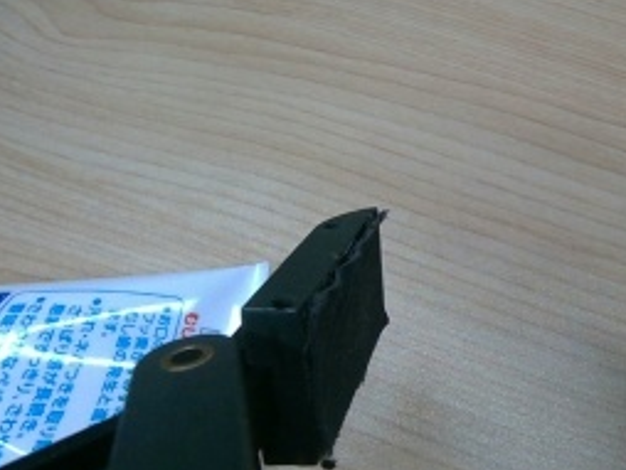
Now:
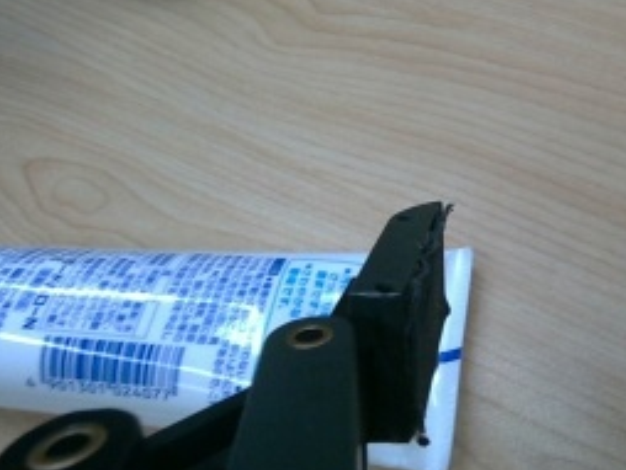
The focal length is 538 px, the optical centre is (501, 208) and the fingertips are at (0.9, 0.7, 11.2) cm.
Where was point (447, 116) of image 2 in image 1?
[264, 113]
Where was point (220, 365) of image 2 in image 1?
out of view
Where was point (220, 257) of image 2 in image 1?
out of view
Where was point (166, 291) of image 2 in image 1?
out of view
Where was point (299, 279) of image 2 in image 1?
[22, 316]
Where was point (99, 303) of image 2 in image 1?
out of view
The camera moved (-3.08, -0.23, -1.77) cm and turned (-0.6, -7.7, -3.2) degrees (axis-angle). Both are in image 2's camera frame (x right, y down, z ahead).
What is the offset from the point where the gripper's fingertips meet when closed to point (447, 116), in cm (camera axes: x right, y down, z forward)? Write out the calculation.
In image 1: (264, 113)
Lens distortion: small
Corrected for the turn = (264, 113) rotated by (0.6, 7.7, 3.2) degrees = (351, 101)
Parallax in x = 351 - 447 = -96 px
Pixels from centre = 351 - 501 = -150 px
Depth = (focal length * move right - pixels from centre * move ahead) / parallax = (538 * (-3.08) - (-150) * (-1.77)) / (-96) = (-1657.04 - 265.5) / (-96) = -1922.54 / (-96) = 20.0 cm
Right of the camera = (x - centre x) * depth / focal length = (447 - 501) * 20.0 / 538 = -2.0 cm
Down from the camera = (y - centre y) * depth / focal length = (116 - 208) * 20.0 / 538 = -3.4 cm
From the fingertips = (right, down, depth) - fingertips = (-2.0, -3.4, 20.0) - (0.9, 0.7, 11.2) = (-2.9, -4.1, 8.8) cm
Between the fingers? no
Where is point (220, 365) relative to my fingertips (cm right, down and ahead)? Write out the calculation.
In image 1: out of view, so can't triangulate
Depth ~ 12.4 cm
Right of the camera = (x - centre x) * depth / focal length = (220 - 501) * 12.4 / 538 = -6.5 cm
Down from the camera = (y - centre y) * depth / focal length = (365 - 208) * 12.4 / 538 = 3.6 cm
From the fingertips = (right, down, depth) - fingertips = (-6.5, 3.6, 12.4) - (0.9, 0.7, 11.2) = (-7.4, 2.9, 1.2) cm
Between the fingers? no
